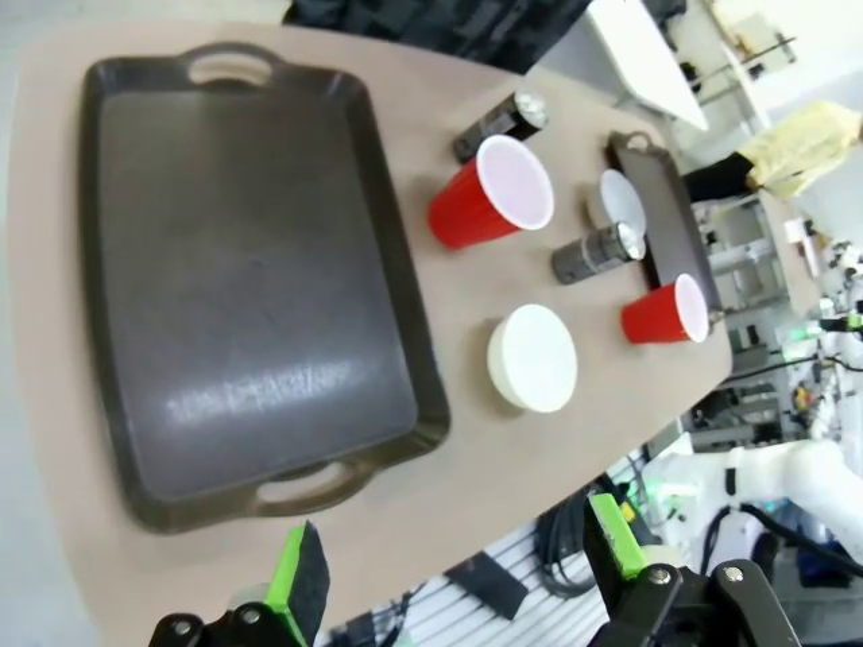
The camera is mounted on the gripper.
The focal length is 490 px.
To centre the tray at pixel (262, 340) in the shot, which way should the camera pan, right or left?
left
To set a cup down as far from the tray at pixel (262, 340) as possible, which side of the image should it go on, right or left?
right
